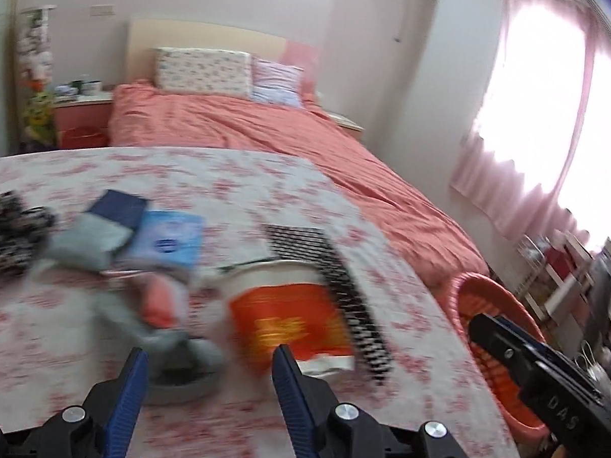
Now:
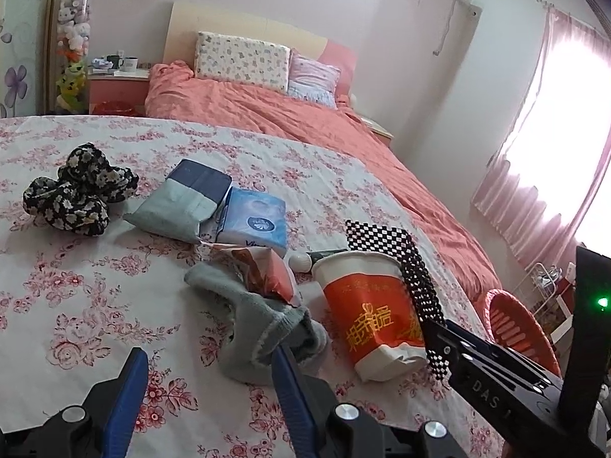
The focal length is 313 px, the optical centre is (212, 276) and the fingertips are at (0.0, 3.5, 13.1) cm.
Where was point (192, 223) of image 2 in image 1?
[98, 255]
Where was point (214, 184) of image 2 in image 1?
[129, 211]
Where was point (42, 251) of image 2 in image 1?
out of view
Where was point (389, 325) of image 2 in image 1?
[302, 336]
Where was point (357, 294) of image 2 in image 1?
[257, 309]
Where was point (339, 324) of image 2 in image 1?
[244, 339]
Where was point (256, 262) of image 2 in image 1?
[141, 288]
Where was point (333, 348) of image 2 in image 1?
[241, 364]
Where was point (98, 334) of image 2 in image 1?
[19, 364]
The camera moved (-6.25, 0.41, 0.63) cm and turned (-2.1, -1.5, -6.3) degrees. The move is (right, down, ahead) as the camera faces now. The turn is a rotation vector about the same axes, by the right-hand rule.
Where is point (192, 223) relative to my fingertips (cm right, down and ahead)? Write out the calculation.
Same point in image 1: (98, 255)
Lens distortion: small
Without the rotation = (98, 255) rotated by (2.1, 1.5, 6.3) degrees = (110, 232)
Parallax in x = 110 − 192 = -82 px
Pixels from centre = 110 − 212 = -102 px
Depth = (focal length × move right − pixels from centre × move ahead) ÷ parallax = (313 × (-6.25) − (-102) × 0.63) ÷ (-82) = (-1956.25 − (-64.26)) ÷ (-82) = -1891.99 ÷ (-82) = 23.1 cm
Right of the camera = (x − centre x) × depth ÷ focal length = (192 − 212) × 23.1 ÷ 313 = -1.5 cm
Down from the camera = (y − centre y) × depth ÷ focal length = (223 − 276) × 23.1 ÷ 313 = -3.9 cm
From the fingertips = (right, down, depth) − fingertips = (-1.5, -3.9, 23.1) − (0.0, 3.5, 13.1) = (-1.5, -7.4, 10.0) cm
Between the fingers? no
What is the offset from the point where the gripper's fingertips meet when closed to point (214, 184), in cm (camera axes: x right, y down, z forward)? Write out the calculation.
Same point in image 1: (129, 211)
Lens distortion: small
Without the rotation = (129, 211) rotated by (2.1, 1.5, 6.3) degrees = (145, 191)
Parallax in x = 145 − 214 = -69 px
Pixels from centre = 145 − 212 = -67 px
Depth = (focal length × move right − pixels from centre × move ahead) ÷ parallax = (313 × (-6.25) − (-67) × 0.63) ÷ (-69) = (-1956.25 − (-42.21)) ÷ (-69) = -1914.04 ÷ (-69) = 27.7 cm
Right of the camera ≈ 0.2 cm
Down from the camera ≈ -8.5 cm
From the fingertips = (right, down, depth) − fingertips = (0.2, -8.5, 27.7) − (0.0, 3.5, 13.1) = (0.2, -12.0, 14.6) cm
Between the fingers? no
